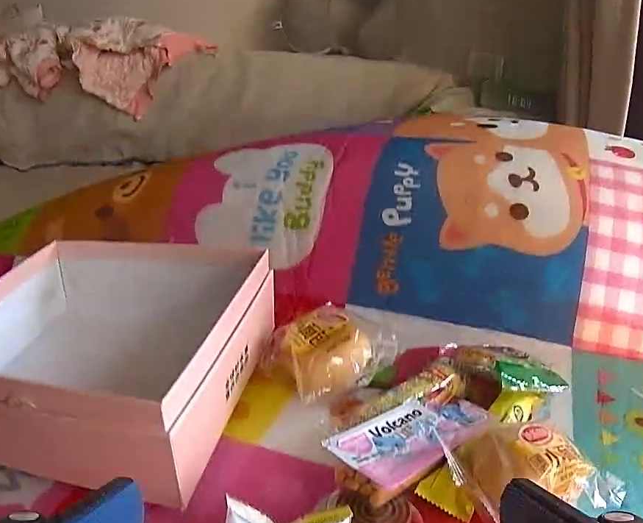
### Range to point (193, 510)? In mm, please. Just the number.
268

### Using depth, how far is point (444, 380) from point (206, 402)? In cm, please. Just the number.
16.2

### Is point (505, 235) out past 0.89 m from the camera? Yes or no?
No

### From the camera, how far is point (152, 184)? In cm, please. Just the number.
57.3

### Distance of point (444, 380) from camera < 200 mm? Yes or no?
No

